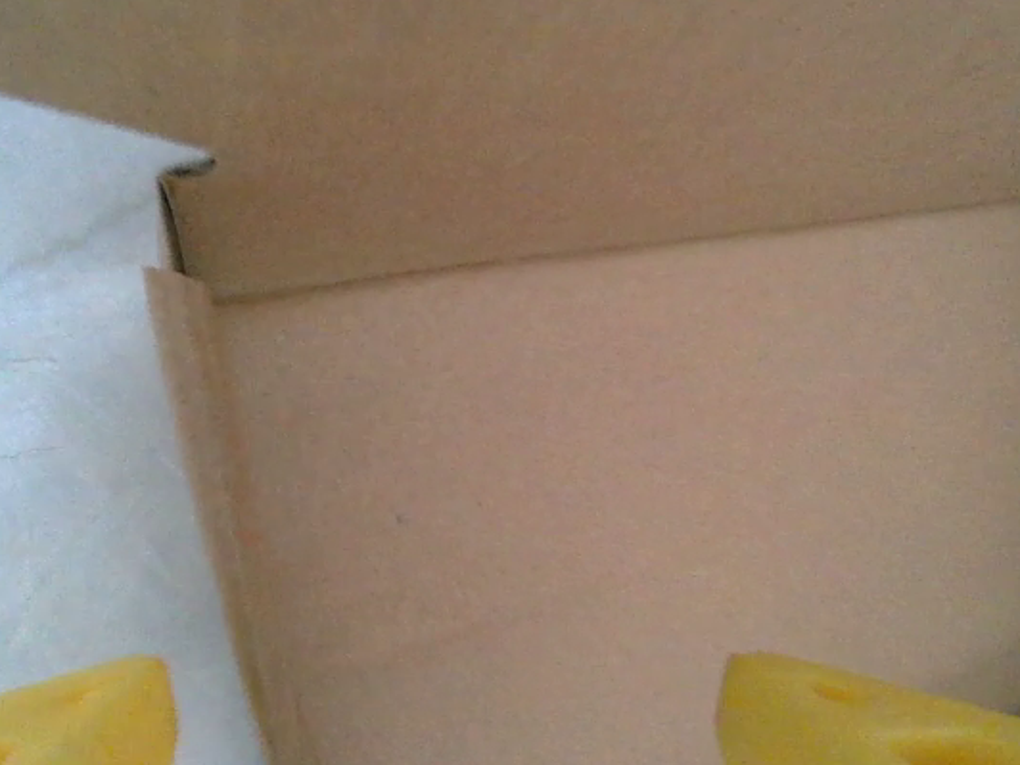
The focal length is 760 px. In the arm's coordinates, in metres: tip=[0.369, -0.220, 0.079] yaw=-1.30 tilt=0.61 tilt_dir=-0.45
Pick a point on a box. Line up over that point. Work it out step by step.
Box: pixel (551, 432)
Where the gripper would land: (311, 583)
Gap right in the picture ≈ 0.056 m
Gap up in the picture ≈ 0.029 m
Picture right, in the arm's axes = (cos(yaw), sin(yaw)) = (cos(-1.30), sin(-1.30)) = (0.267, -0.964)
Picture up, in the arm's axes = (-sin(yaw), cos(yaw)) = (0.964, 0.267)
Move = gap right · picture right + gap up · picture up = 0.056 · (0.267, -0.964) + 0.029 · (0.964, 0.267) = (0.043, -0.046) m
Goal = tip + move = (0.369, -0.220) + (0.043, -0.046) = (0.412, -0.266) m
Distance to move = √(0.043² + (-0.046)²) = 0.063 m
Lined up to begin with (within 0.02 m)? 0.063 ≥ 0.02, so no
